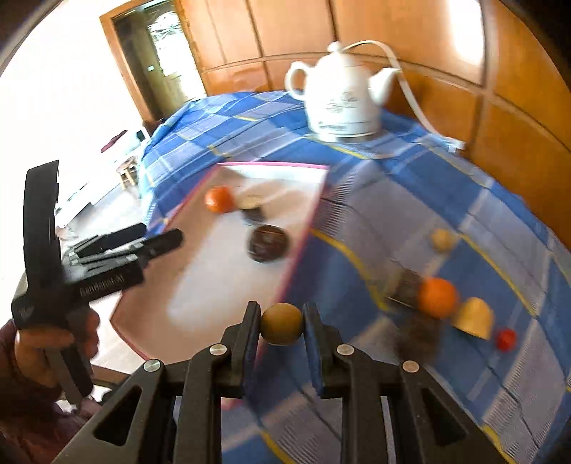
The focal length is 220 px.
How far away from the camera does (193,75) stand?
9.400 ft

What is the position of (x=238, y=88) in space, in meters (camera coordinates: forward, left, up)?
(0.910, 0.225, 0.843)

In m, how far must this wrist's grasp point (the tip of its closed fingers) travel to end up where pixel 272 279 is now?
0.10

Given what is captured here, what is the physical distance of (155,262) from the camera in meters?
0.27

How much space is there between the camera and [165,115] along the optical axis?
3231 millimetres

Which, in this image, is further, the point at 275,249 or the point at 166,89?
the point at 166,89

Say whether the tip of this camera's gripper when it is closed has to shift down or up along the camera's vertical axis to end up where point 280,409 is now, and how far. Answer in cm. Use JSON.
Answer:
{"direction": "down", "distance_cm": 9.1}

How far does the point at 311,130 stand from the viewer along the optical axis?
1.381ft

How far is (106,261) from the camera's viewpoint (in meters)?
0.12

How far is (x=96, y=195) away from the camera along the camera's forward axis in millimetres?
1771

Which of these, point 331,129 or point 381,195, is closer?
point 381,195

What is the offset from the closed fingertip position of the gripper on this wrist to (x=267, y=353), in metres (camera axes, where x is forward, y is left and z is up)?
(0.054, 0.014, -0.058)

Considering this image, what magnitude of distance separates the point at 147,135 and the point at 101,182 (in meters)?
0.77

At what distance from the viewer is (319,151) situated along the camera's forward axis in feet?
1.18

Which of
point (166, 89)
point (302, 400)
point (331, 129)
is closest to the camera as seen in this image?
point (302, 400)

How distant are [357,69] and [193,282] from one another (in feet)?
1.39

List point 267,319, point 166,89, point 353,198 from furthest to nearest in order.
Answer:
point 166,89
point 353,198
point 267,319

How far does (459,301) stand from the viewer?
173 millimetres

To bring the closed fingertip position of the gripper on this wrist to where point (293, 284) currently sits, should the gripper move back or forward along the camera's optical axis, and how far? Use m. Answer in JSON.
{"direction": "forward", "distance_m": 0.085}

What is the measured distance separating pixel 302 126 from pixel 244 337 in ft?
1.56

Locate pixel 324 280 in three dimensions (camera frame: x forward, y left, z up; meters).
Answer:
(0.198, -0.040, -0.029)

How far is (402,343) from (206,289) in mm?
204

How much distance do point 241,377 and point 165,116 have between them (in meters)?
4.67

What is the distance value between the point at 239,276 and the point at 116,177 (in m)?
2.47

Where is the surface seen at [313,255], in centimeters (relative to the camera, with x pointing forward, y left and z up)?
(22.8, -3.4, -0.7)

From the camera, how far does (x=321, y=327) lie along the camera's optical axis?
3.75 inches
